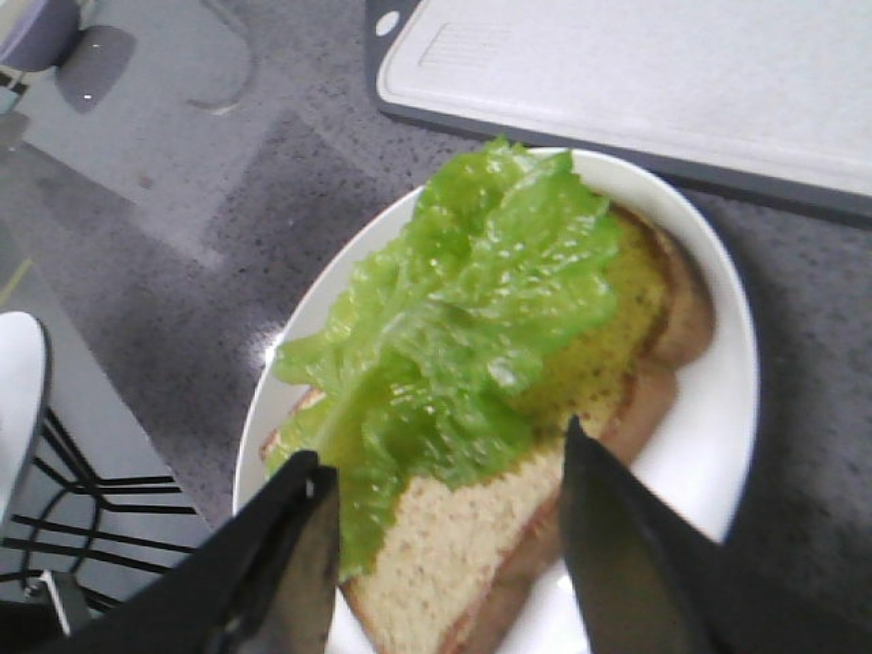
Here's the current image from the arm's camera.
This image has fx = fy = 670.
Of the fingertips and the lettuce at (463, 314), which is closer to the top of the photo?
The lettuce at (463, 314).

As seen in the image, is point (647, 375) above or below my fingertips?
Above.

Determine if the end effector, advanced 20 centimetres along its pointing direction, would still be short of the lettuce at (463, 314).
No.

